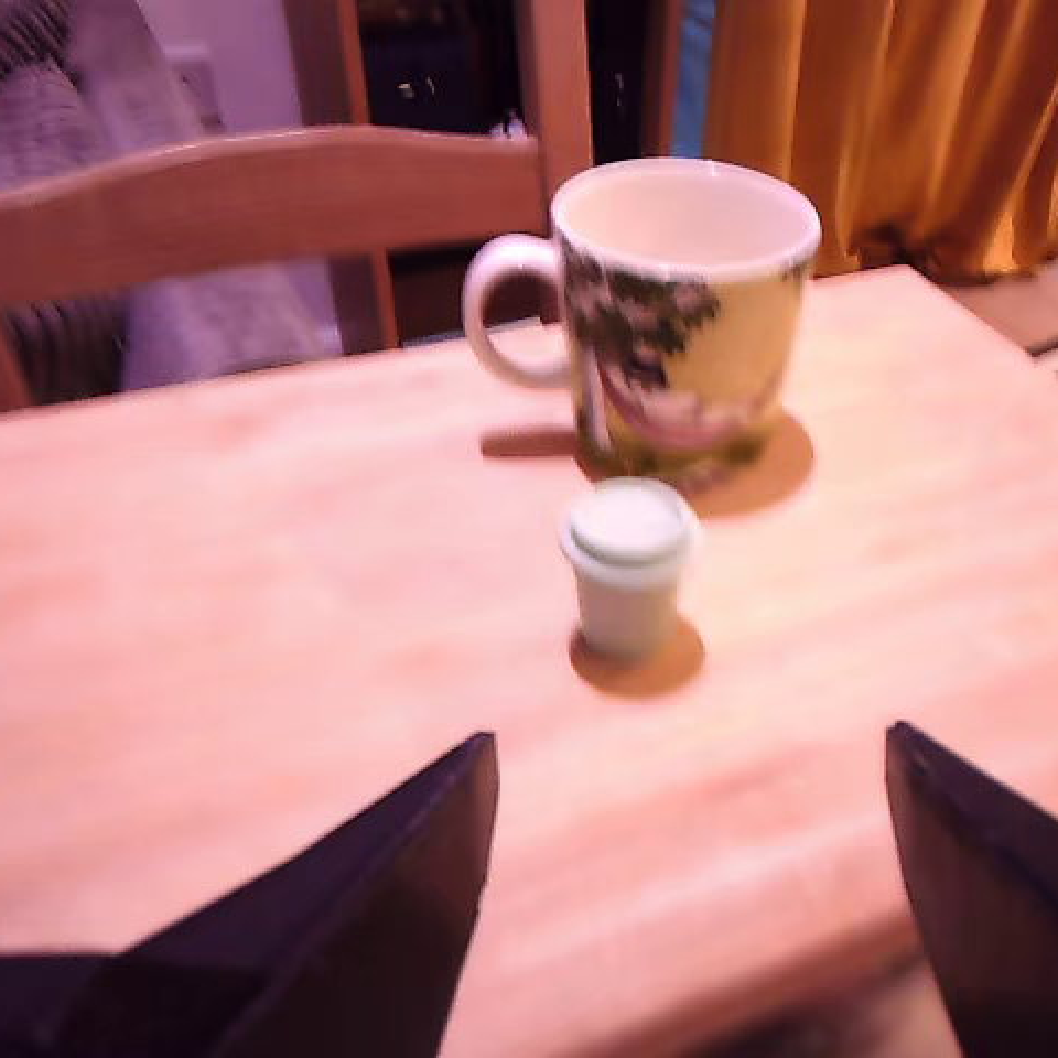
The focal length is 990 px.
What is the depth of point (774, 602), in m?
0.29
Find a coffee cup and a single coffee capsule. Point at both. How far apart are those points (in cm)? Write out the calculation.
Coffee cup: pixel (677, 309), depth ≈ 28.4 cm
Single coffee capsule: pixel (629, 563), depth ≈ 24.5 cm
Gap across the image ≈ 7.3 cm
Depth gap = 28.4 - 24.5 = 3.9 cm
Total distance = sqrt(gap across the image^2 + depth gap^2) = sqrt(7.3^2 + 3.9^2) = 8.3 cm
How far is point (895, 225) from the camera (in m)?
2.06
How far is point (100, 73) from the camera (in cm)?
91.8
